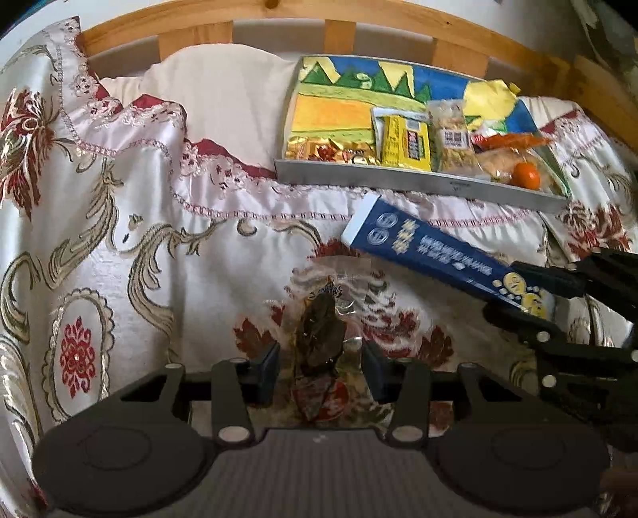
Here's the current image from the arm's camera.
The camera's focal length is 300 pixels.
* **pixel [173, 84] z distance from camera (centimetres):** 28
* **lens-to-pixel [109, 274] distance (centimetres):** 15
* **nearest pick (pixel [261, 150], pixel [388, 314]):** pixel [388, 314]
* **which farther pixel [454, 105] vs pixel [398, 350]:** pixel [454, 105]
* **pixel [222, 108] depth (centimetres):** 30
